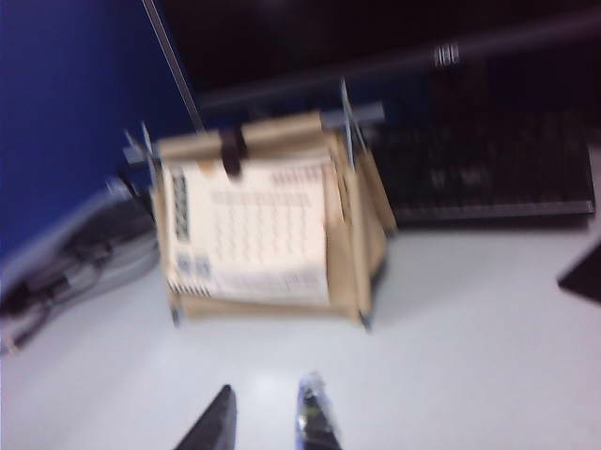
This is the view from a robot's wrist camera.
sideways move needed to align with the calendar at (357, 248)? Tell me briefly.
From here, 1.7 inches right.
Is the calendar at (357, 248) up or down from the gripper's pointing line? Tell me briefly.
Shift down.
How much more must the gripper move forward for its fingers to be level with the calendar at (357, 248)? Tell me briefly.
7.8 inches along the approach axis.
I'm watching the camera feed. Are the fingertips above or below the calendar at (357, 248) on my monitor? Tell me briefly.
The fingertips appear below the calendar at (357, 248) in the image.
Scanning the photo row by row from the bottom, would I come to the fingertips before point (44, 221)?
Yes.
